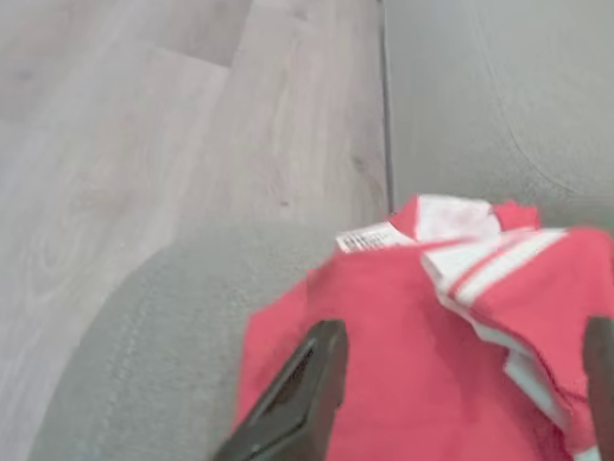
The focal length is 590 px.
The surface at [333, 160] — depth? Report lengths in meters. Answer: 1.040 meters.
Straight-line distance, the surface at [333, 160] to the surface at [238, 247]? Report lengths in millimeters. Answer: 683 millimeters.
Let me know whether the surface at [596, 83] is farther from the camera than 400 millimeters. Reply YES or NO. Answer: YES.
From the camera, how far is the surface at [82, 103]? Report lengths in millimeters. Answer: 991 millimeters.
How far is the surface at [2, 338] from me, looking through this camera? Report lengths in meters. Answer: 0.683 meters.
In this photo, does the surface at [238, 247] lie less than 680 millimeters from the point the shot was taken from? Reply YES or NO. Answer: YES.
